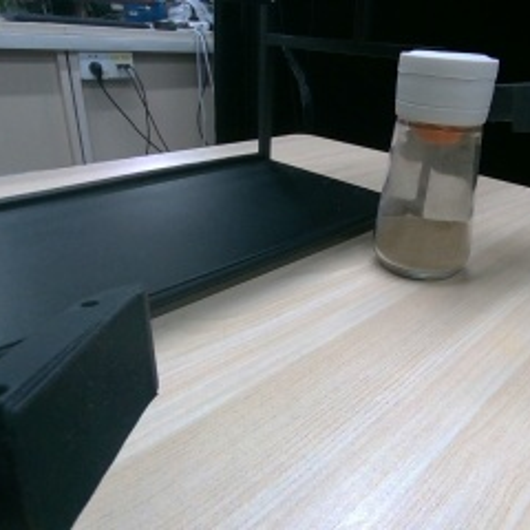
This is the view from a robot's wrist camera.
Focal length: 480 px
Query: Is the white lid near 447,80's width under 5.7 cm? Write 1 for yes and 0 for no.
Result: 1
Query: How far away from the viewer does the white lid near 447,80 sit in cm?
Result: 26
Query: Give me the longest visible dimension of the white lid near 447,80. [cm]
Result: 5
